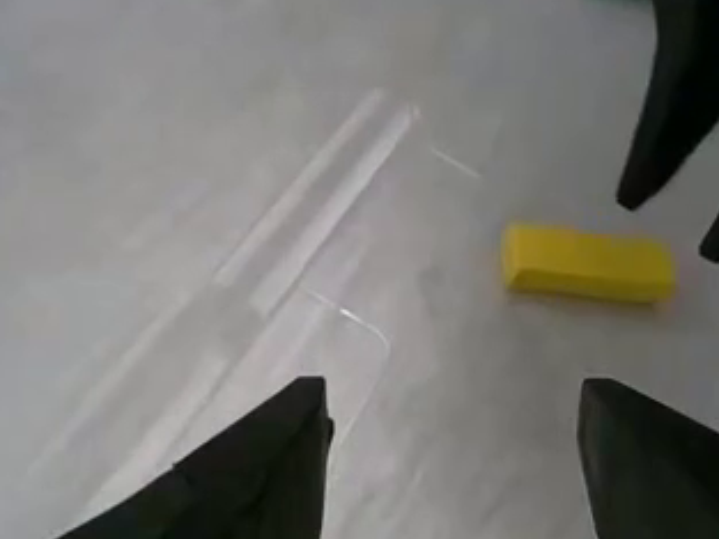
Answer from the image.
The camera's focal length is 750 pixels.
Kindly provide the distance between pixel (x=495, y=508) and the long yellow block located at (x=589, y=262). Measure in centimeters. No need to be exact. 12 centimeters
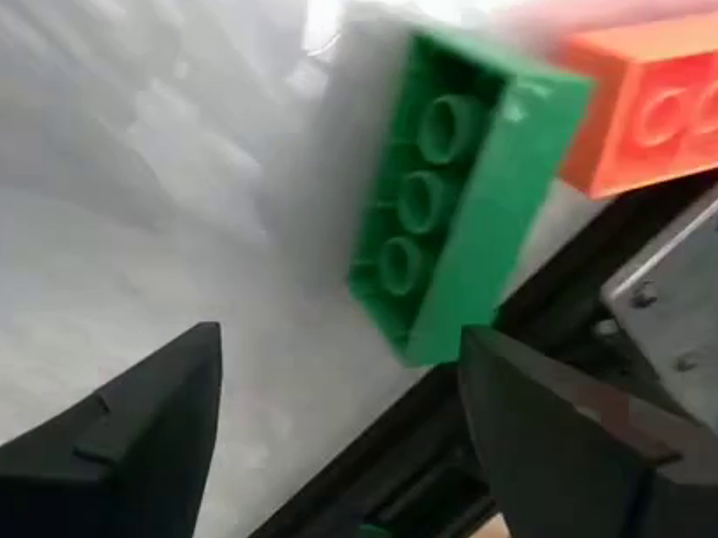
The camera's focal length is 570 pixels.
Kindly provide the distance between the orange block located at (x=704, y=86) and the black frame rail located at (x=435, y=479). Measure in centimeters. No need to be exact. 14 centimeters
